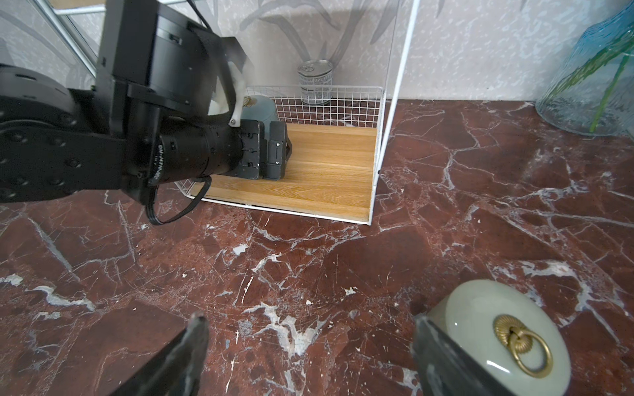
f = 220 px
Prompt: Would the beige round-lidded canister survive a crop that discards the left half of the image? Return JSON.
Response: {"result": "yes"}

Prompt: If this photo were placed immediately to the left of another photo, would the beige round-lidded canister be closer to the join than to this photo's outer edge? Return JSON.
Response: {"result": "yes"}

